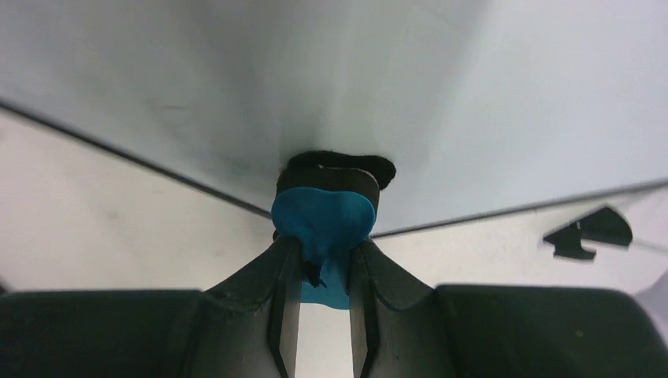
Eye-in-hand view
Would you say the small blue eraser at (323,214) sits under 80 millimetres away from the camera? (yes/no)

no

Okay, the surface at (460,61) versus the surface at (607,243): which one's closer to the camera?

the surface at (460,61)

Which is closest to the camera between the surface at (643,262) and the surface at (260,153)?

the surface at (260,153)

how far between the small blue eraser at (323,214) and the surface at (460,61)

114 millimetres

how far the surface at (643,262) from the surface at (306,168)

576 millimetres

